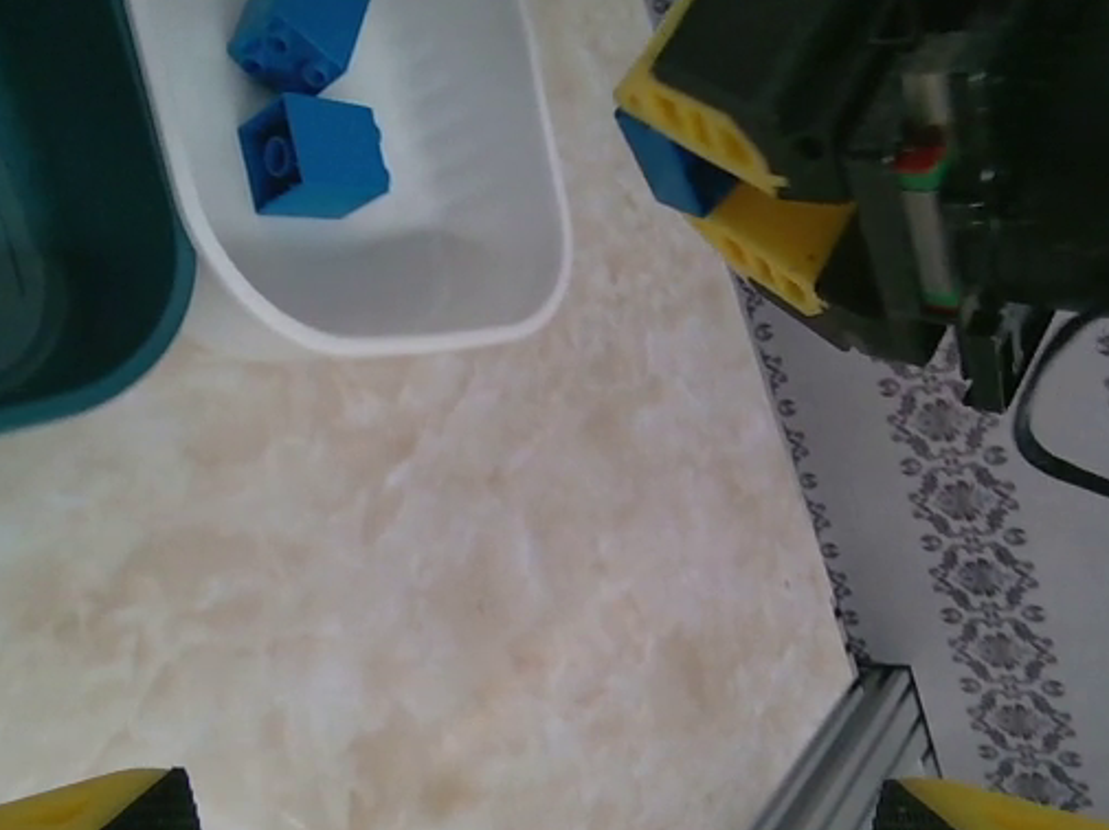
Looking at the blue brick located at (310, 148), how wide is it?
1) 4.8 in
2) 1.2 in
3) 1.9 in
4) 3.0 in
3

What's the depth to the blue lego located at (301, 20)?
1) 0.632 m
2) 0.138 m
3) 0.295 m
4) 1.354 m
3

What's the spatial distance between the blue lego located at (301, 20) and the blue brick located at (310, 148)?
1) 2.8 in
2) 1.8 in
2

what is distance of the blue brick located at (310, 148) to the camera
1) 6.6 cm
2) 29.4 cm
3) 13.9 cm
2

